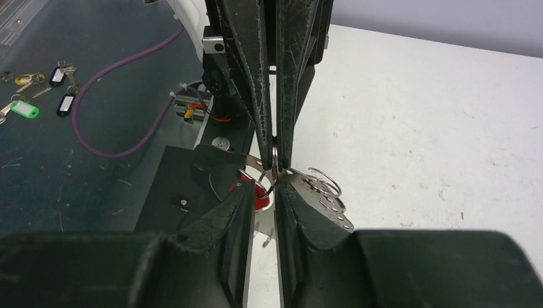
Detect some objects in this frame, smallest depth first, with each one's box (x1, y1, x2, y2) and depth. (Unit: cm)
green key tag: [10, 100, 39, 119]; 46.7 cm
black key tag: [56, 93, 76, 117]; 47.2 cm
yellow key tag: [14, 73, 45, 85]; 49.7 cm
metal key: [16, 73, 45, 93]; 50.1 cm
black key tag: [49, 60, 66, 87]; 50.2 cm
metal key: [61, 64, 79, 88]; 51.2 cm

